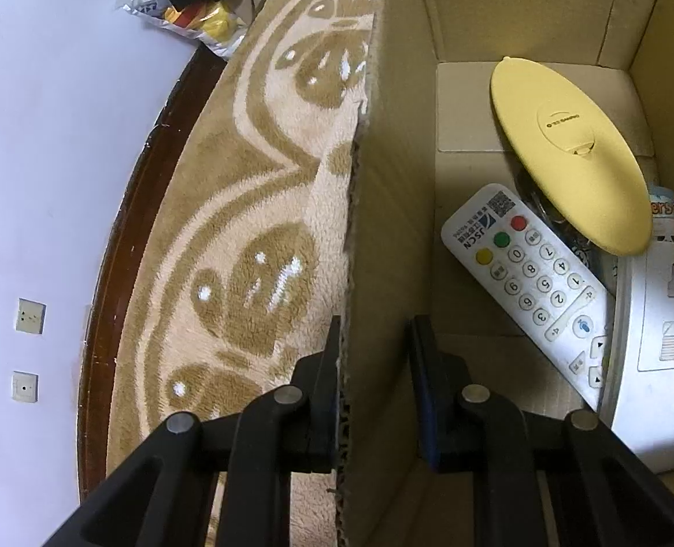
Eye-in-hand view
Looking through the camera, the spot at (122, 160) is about 87 cm away.
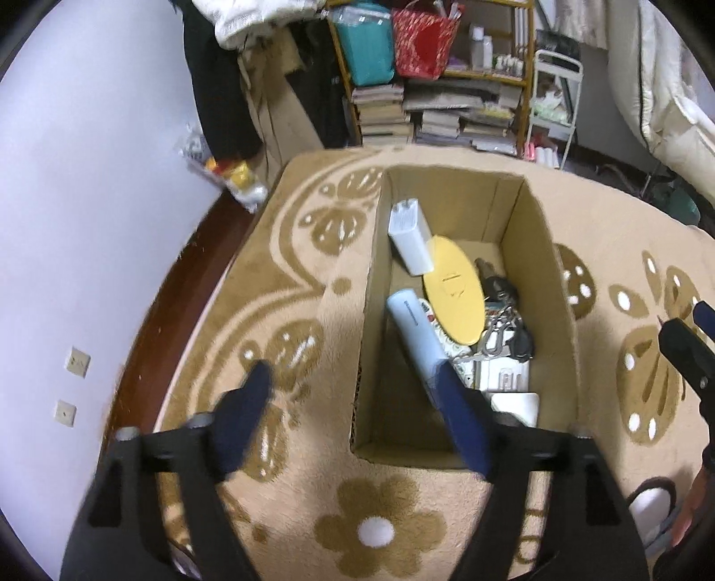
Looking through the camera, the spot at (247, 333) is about 33 cm away.
